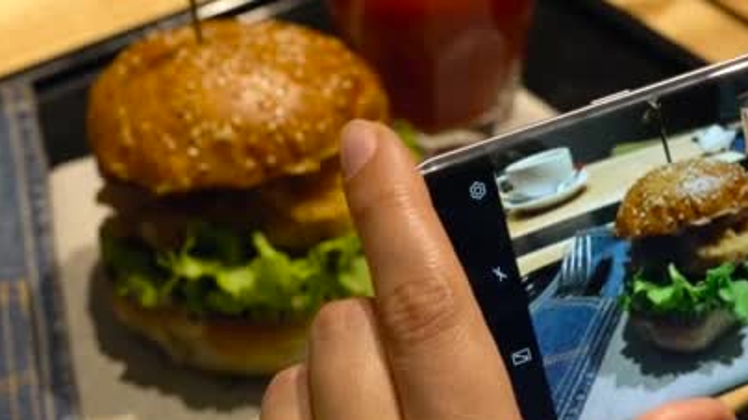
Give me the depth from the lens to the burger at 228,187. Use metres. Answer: Roughly 0.603 metres.
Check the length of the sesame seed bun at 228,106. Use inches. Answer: That's around 4.0 inches.
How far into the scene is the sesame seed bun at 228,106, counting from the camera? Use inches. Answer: Around 23.6 inches.
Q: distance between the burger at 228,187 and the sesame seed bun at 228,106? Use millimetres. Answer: Somewhere around 28 millimetres.
